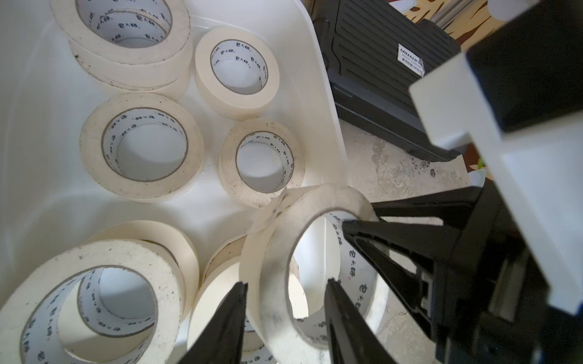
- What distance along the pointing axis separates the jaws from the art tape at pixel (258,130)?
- Estimated 21.2 cm.
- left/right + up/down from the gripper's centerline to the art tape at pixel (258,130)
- 4.2 cm left and 1.7 cm up should do it.
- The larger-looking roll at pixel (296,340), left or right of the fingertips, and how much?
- About 0.4 cm right.
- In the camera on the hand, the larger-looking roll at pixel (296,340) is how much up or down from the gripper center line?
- Target offset 3.8 cm down.
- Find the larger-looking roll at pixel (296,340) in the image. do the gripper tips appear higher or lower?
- In the image, the gripper tips appear higher than the larger-looking roll at pixel (296,340).
